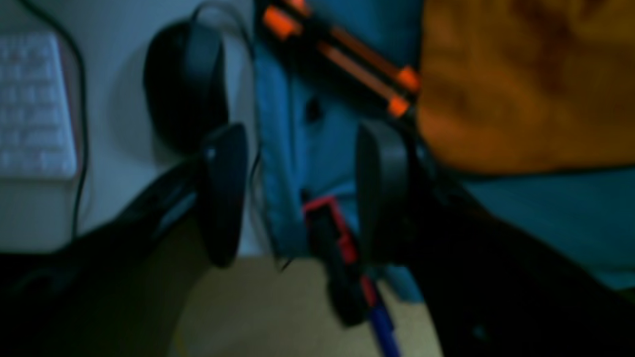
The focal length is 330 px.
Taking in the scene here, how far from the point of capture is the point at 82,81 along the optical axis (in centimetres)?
29.0

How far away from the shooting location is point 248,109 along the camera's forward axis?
0.270 metres

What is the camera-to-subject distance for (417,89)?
0.780ft

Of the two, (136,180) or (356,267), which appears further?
(136,180)

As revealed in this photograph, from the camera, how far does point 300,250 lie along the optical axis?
26.3 cm

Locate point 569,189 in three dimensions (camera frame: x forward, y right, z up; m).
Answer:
(0.237, 0.179, -0.008)

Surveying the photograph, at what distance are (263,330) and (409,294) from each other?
1003 millimetres

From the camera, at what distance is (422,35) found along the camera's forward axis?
0.241 metres

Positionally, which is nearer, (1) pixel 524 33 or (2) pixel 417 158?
(2) pixel 417 158

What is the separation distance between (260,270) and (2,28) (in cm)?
93.8

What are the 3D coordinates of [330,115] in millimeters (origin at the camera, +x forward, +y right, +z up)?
(257, 10, 49)

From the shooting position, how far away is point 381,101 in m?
0.240

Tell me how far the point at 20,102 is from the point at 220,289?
0.978 metres

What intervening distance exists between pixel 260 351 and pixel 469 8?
118.4 centimetres

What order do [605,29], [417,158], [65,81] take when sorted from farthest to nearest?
[65,81], [605,29], [417,158]

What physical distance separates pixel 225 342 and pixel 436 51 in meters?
1.203

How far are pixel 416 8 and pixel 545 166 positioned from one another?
146mm

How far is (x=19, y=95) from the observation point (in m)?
0.281

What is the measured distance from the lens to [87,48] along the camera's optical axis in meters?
0.288

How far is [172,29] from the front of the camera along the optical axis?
25.2cm

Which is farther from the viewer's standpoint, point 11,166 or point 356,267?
point 11,166

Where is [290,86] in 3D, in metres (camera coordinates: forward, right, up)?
(0.259, -0.021, 0.072)

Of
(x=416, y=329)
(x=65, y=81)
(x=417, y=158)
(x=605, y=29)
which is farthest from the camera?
(x=416, y=329)
